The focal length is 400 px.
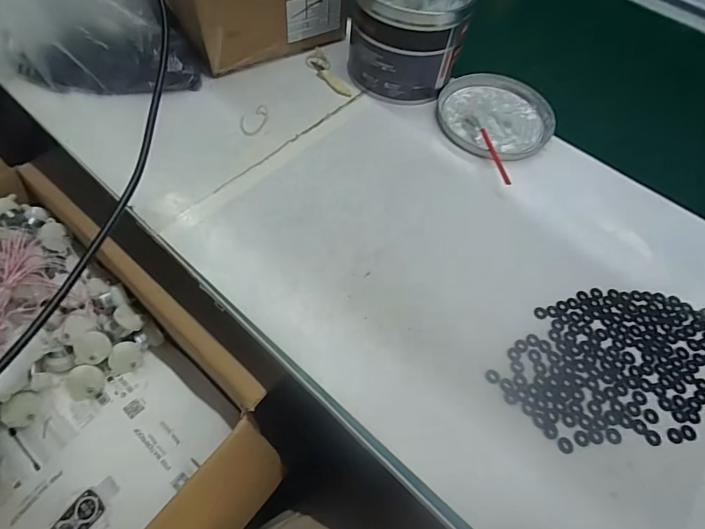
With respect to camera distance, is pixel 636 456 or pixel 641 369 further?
pixel 641 369

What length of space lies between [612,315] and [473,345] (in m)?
0.130

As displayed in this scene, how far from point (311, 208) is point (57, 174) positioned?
1.087 ft

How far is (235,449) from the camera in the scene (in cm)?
33.2

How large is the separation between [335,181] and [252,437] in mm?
244

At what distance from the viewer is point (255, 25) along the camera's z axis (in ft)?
1.427

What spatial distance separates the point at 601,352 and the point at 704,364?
82mm

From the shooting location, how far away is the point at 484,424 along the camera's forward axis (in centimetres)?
29.0

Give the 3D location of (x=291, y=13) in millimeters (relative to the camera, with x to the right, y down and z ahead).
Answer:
(-68, -280, 448)

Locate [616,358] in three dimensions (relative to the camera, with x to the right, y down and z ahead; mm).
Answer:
(211, 75, 320)

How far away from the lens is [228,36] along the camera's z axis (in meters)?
0.427

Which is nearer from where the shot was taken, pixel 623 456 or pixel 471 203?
pixel 623 456

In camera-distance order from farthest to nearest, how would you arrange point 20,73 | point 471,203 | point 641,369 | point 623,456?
1. point 20,73
2. point 471,203
3. point 641,369
4. point 623,456

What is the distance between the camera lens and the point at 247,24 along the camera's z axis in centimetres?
42.9

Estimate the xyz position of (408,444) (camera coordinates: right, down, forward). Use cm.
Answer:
(4.0, 13.1, 29.2)

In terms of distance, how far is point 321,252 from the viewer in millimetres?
357

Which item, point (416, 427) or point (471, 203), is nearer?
point (416, 427)

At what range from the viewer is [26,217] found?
48.3 cm

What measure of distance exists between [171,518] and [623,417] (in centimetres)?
34.9

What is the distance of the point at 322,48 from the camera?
19.36 inches

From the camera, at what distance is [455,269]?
1.136 ft

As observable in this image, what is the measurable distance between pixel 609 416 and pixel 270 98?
0.438 meters

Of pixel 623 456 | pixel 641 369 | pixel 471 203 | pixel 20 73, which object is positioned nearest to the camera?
pixel 623 456
